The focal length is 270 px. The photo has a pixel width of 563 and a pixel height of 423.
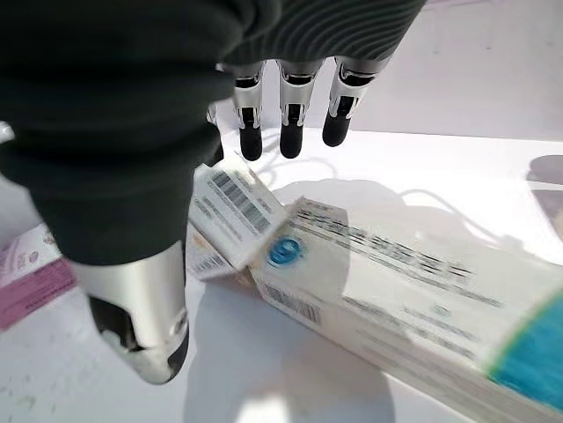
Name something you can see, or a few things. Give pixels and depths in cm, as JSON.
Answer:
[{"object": "small box", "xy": [230, 212], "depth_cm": 12.8}]

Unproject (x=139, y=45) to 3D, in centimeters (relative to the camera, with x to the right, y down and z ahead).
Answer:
(-2.2, -2.7, 4.4)

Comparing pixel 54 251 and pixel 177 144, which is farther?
pixel 54 251

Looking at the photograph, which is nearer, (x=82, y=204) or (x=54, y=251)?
(x=82, y=204)

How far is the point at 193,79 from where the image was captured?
0.052 metres

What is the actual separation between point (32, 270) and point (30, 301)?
0.020m

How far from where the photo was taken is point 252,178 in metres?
0.133

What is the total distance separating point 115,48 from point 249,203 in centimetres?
9.2

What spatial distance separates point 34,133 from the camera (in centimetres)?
4.6

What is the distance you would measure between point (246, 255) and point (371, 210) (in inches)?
3.70

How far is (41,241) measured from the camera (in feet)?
0.617

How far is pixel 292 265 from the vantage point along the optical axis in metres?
0.117

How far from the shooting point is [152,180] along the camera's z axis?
0.175 feet

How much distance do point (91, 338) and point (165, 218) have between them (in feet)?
0.390

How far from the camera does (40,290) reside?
0.173m

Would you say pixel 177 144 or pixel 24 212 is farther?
pixel 24 212

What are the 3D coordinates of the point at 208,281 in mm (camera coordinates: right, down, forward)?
(-38, 38, 150)

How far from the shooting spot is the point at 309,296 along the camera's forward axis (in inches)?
4.20
